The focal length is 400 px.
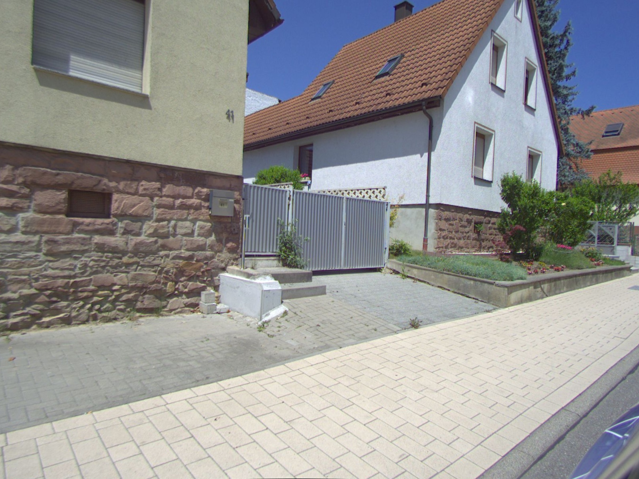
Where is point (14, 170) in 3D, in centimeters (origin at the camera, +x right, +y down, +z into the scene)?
(-338, -74, 422)

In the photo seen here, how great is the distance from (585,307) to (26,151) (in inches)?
349

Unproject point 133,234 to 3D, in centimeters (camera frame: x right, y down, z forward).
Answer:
(-247, -7, 514)

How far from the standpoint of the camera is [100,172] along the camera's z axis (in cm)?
483

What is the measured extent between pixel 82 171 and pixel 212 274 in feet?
7.32

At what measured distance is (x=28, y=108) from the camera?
13.9ft

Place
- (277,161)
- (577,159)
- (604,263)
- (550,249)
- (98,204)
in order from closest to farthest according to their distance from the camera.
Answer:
(98,204) < (550,249) < (604,263) < (277,161) < (577,159)

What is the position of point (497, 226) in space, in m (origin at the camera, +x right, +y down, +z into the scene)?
(5.28, -0.37, 12.13)

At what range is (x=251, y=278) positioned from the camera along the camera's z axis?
5.63m

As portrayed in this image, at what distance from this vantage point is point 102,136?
4.77m

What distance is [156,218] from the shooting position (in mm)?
5346

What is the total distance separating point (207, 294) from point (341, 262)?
10.2 ft

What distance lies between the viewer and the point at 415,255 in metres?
9.10

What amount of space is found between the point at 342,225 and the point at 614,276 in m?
9.18

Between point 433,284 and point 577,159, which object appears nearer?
point 433,284

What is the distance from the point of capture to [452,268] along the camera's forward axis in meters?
7.98

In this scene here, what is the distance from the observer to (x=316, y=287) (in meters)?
6.19

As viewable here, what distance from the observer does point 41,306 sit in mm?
4497

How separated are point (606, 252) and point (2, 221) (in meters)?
17.0

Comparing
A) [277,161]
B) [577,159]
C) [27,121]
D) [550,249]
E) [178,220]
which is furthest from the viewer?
[577,159]

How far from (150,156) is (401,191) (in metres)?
7.42

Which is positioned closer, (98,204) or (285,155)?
(98,204)

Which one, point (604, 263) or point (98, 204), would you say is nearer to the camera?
point (98, 204)
